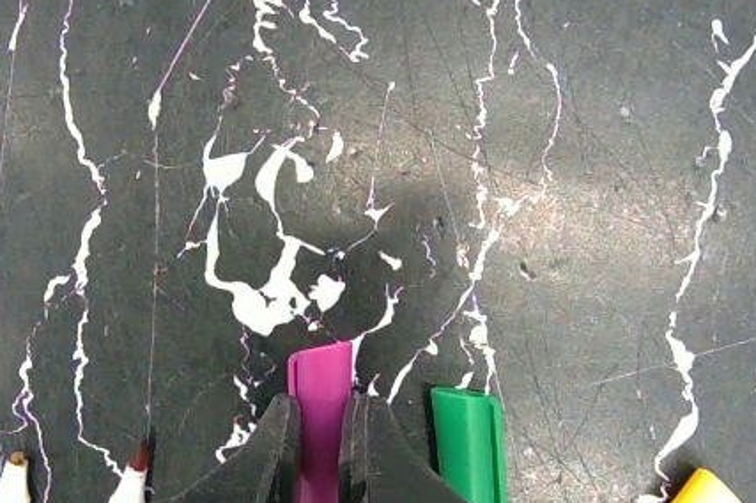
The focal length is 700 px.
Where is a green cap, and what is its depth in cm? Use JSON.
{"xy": [466, 417], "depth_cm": 14.2}
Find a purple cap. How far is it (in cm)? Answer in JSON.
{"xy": [317, 369], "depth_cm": 14.3}
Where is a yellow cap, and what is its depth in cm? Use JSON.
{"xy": [703, 500], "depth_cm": 14.3}
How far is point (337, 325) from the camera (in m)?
0.15
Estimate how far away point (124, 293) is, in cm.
15.3
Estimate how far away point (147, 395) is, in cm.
15.6
